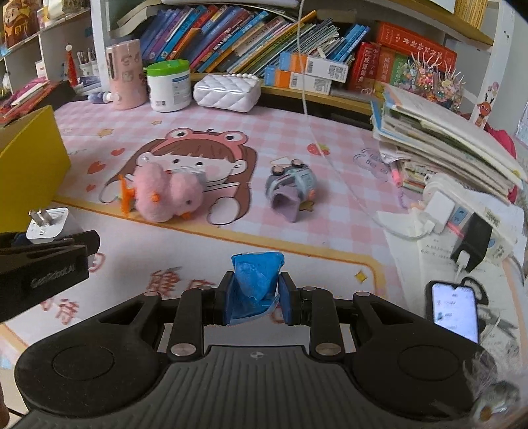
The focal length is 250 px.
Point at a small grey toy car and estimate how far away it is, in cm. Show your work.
Location: (292, 186)
Edge pixels: (271, 171), (305, 200)
Span in the image = sqrt((305 - 271)^2 + (200 - 171)^2) = 45 px
True span: about 5.0 cm
Depth = focal length * true span / span in the image = 250 * 5.0 / 45 = 27.8 cm
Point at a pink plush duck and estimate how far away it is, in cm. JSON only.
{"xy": [164, 195], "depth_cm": 23.4}
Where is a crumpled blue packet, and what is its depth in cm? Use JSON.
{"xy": [257, 280], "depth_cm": 13.5}
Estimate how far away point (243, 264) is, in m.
0.141
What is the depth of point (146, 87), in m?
0.496
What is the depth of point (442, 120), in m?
0.261
